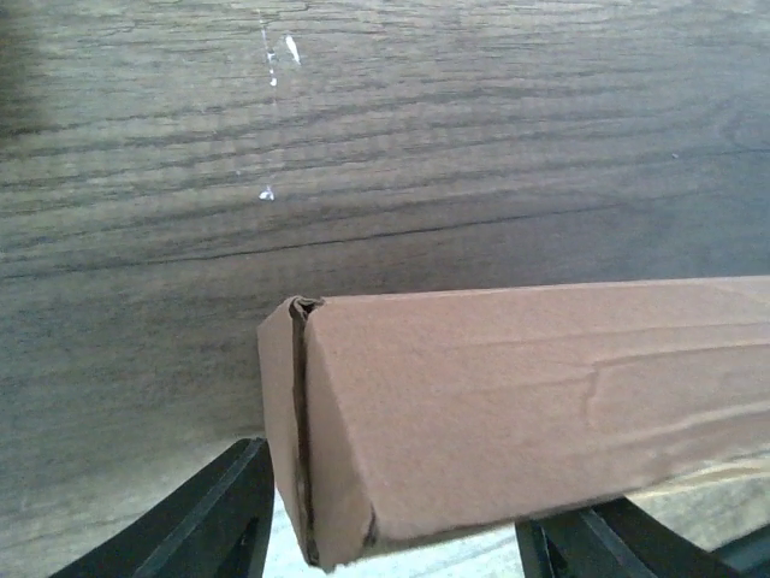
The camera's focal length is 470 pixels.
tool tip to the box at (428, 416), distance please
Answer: Distance is 27 mm.
